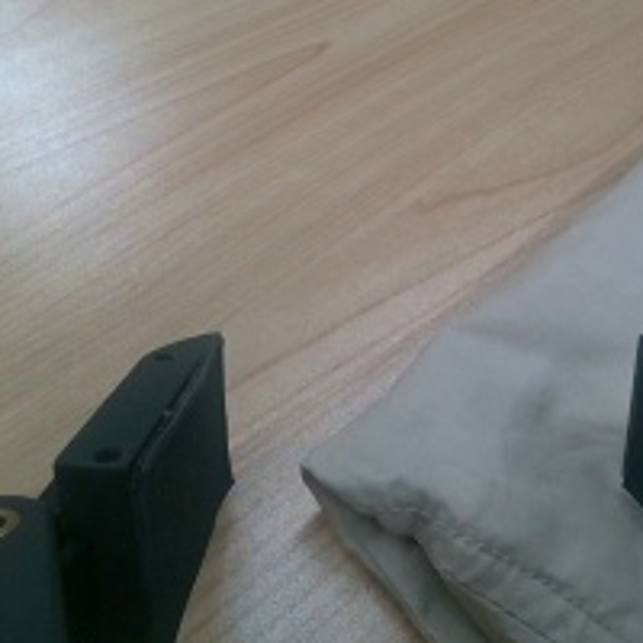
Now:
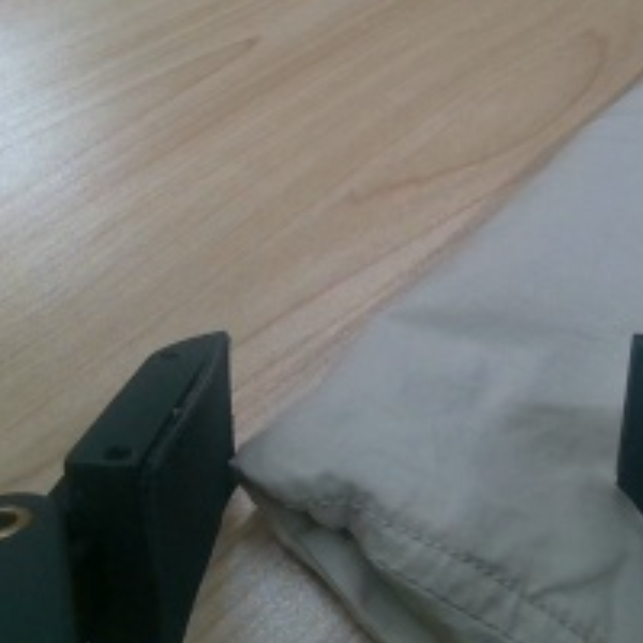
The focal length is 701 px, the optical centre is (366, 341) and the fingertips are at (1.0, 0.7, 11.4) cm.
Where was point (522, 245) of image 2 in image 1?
[593, 262]
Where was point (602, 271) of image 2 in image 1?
out of view
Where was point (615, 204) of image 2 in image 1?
out of view
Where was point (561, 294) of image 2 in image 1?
[631, 313]
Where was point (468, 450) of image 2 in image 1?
[538, 465]
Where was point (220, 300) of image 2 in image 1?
[286, 301]
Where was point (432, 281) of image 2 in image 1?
[498, 293]
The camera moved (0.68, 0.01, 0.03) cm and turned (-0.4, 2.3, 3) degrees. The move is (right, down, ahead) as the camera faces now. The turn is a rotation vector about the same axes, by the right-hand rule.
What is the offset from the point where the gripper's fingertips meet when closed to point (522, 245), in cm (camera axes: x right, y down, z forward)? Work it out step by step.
Match in image 1: (593, 262)
Lens distortion: small
With the camera's turn undone = (593, 262) rotated by (0.4, -2.3, -3) degrees = (558, 247)
Parallax in x = 558 − 522 = 36 px
Pixels from centre = 558 − 366 = 192 px
Depth = (focal length × move right − pixels from centre × move ahead) / parallax = (701 × 0.68 − 192 × 0.03) / 36 = (476.68 − 5.76) / 36 = 470.92 / 36 = 13.1 cm
Right of the camera = (x − centre x) × depth / focal length = (522 − 366) × 13.1 / 701 = 2.9 cm
Down from the camera = (y − centre y) × depth / focal length = (245 − 341) × 13.1 / 701 = -1.8 cm
From the fingertips = (right, down, depth) − fingertips = (2.9, -1.8, 13.1) − (1.0, 0.7, 11.4) = (1.9, -2.5, 1.7) cm
If I closed now, would that point be between the fingertips? no
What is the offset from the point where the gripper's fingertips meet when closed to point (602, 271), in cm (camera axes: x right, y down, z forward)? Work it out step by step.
Match in image 1: out of view, so can't triangulate
Depth by eye ≈ 12.1 cm
Right of the camera = (x − centre x) × depth / focal length = (602 − 366) × 12.1 / 701 = 4.1 cm
Down from the camera = (y − centre y) × depth / focal length = (271 − 341) × 12.1 / 701 = -1.2 cm
From the fingertips = (right, down, depth) − fingertips = (4.1, -1.2, 12.1) − (1.0, 0.7, 11.4) = (3.1, -1.9, 0.7) cm
If I closed now, would that point be between the fingertips? maybe
